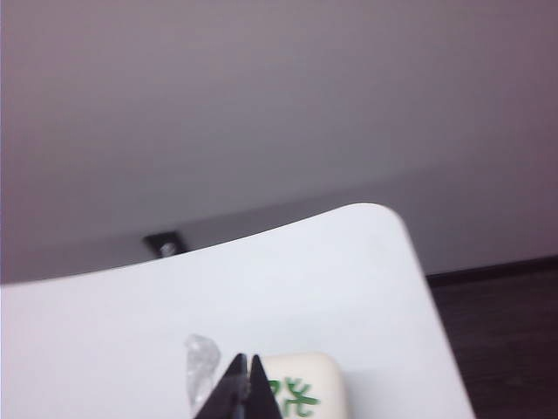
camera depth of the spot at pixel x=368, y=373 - 345mm
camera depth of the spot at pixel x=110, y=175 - 821mm
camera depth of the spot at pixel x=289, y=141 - 769mm
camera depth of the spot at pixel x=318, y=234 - 474mm
